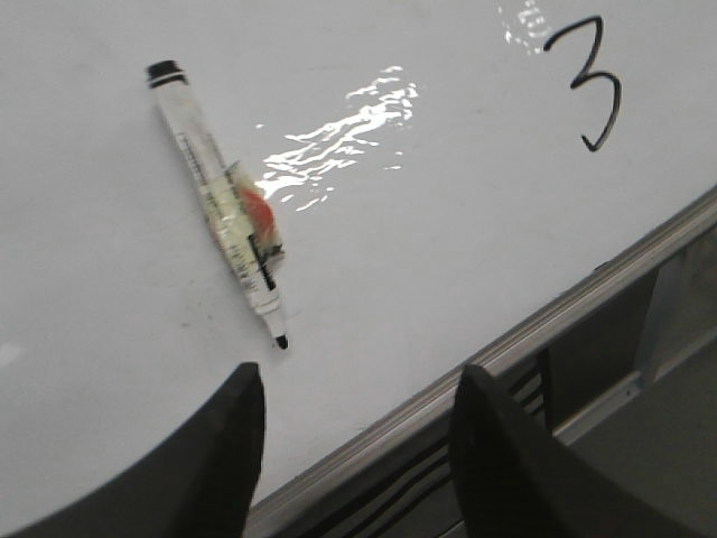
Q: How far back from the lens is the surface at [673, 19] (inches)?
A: 11.8
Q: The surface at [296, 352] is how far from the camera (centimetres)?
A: 28.5
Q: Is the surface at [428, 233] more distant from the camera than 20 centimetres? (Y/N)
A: Y.
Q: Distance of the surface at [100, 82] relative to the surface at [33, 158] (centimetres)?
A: 4.4
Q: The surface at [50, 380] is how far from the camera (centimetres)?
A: 26.1
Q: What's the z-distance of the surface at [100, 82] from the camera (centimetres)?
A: 24.2
